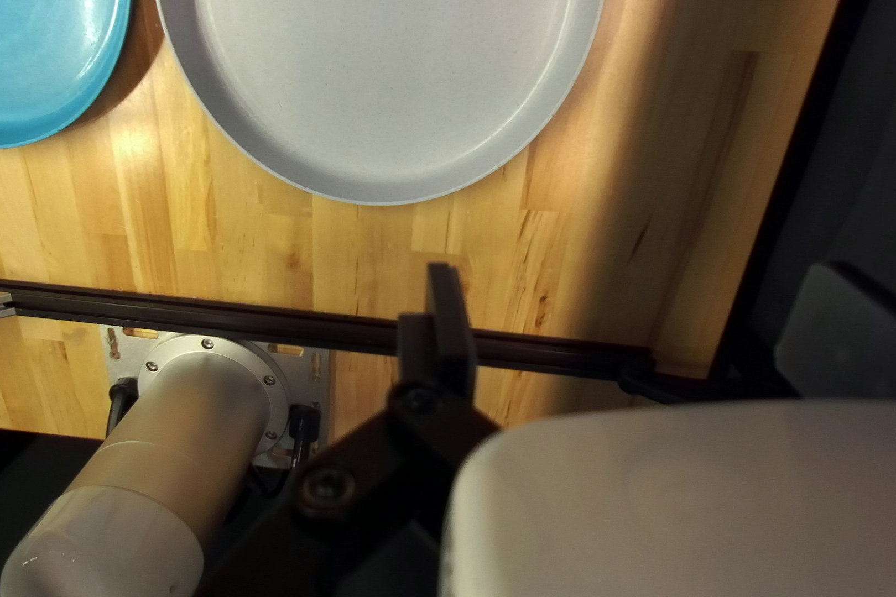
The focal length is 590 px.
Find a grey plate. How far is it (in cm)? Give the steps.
Location: (383, 98)
Endpoints: (202, 102), (561, 102)
Span in the image = 561 - 202 = 359 px
True span ~ 21.5 cm
Depth = focal length * true span / span in the image = 590 * 21.5 / 359 = 35.3 cm
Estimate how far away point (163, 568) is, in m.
0.311
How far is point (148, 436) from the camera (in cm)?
36.5
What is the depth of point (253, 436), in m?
0.429
